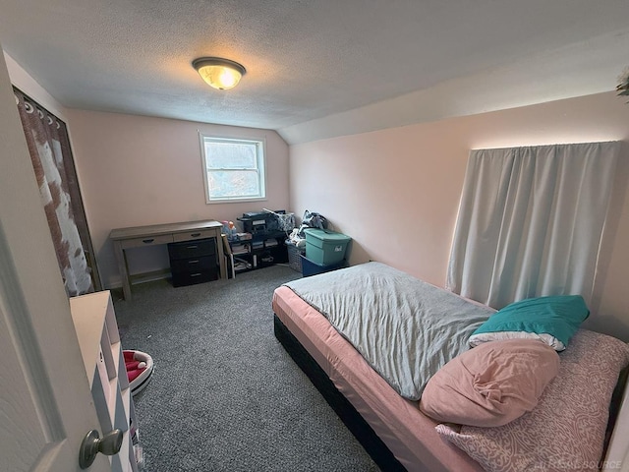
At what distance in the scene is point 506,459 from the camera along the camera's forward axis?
0.87 meters

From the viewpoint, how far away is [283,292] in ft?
7.44

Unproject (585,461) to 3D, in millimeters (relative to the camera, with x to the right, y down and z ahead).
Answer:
(915, 762, 854)

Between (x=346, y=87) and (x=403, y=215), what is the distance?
141cm

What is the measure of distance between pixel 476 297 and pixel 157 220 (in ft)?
12.8

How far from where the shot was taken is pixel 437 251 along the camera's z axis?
249cm

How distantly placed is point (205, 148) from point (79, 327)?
3.27 m

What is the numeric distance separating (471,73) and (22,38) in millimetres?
2647

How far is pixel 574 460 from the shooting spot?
856 millimetres

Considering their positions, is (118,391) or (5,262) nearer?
(5,262)

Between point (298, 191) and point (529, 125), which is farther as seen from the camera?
point (298, 191)

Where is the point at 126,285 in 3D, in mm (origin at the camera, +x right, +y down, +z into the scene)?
(-2231, 588, 2996)

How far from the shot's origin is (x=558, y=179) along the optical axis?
170cm

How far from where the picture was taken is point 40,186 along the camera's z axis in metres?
1.67

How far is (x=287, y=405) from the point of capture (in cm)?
168

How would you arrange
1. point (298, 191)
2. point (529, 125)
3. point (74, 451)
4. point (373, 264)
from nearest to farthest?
point (74, 451)
point (529, 125)
point (373, 264)
point (298, 191)

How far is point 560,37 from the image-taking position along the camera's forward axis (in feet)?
4.13

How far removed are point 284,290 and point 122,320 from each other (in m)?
1.79

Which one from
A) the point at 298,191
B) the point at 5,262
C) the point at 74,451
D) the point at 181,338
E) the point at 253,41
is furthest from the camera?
the point at 298,191

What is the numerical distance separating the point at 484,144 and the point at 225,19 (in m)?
2.02

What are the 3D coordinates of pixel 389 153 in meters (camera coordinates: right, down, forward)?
(0.83, -0.91, 2.80)

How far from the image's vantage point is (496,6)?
1.05 m

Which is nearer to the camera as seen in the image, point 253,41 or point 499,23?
point 499,23
